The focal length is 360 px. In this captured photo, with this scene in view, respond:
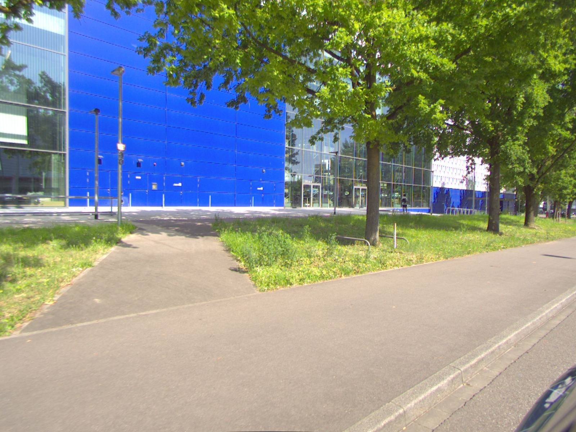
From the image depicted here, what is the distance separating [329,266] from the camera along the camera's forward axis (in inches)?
286

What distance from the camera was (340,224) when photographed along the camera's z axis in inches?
638

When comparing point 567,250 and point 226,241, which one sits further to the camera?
point 567,250

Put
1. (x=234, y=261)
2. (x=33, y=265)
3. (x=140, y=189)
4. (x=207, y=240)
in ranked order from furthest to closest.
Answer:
(x=140, y=189) > (x=207, y=240) > (x=234, y=261) > (x=33, y=265)

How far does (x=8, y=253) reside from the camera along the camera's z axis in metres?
6.64

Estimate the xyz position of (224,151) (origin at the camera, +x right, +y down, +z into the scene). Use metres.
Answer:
(-4.76, -4.66, 26.41)

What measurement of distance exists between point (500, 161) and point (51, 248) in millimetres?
20978

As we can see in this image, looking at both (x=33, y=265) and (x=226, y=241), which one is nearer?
(x=33, y=265)

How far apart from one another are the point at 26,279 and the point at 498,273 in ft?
29.5

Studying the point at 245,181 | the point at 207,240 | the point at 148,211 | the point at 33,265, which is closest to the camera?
the point at 33,265

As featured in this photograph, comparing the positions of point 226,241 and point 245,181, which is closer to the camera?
point 226,241

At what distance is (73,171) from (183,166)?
6.75 metres

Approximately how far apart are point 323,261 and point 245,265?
67.4 inches

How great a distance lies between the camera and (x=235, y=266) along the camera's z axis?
694 cm

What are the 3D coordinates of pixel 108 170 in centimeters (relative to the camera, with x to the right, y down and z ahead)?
(-1065, -262, 2071)

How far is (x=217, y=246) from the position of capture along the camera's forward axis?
8971 mm

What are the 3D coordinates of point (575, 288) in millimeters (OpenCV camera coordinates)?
(5400, 1307, 6998)

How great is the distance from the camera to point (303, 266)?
7258mm

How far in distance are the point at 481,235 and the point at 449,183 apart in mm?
42078

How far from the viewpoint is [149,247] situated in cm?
814

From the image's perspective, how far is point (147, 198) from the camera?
73.7ft

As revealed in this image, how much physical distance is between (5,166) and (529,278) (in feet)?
71.4

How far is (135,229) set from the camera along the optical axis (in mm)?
10744
